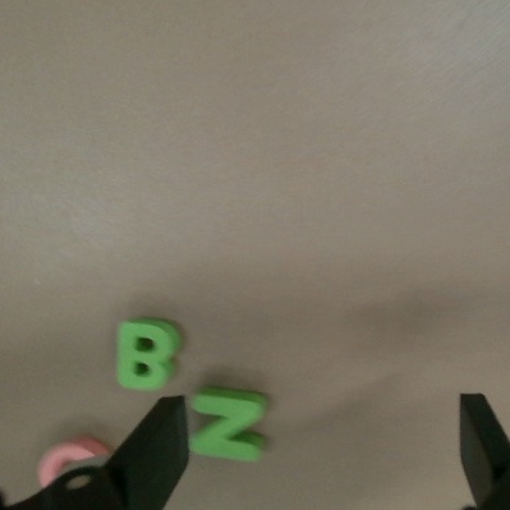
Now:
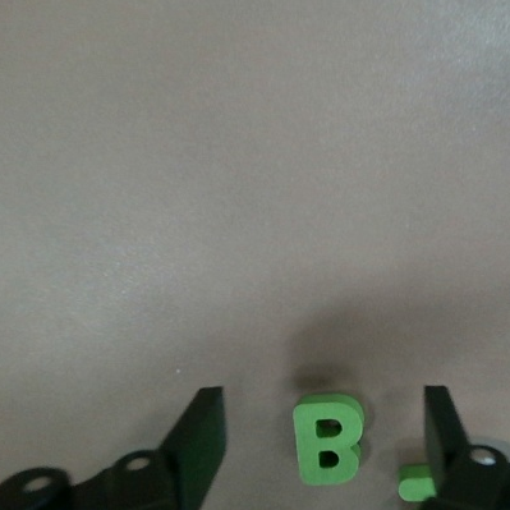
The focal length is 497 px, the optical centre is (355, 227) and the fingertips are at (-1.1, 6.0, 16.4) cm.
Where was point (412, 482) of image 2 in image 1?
[208, 398]
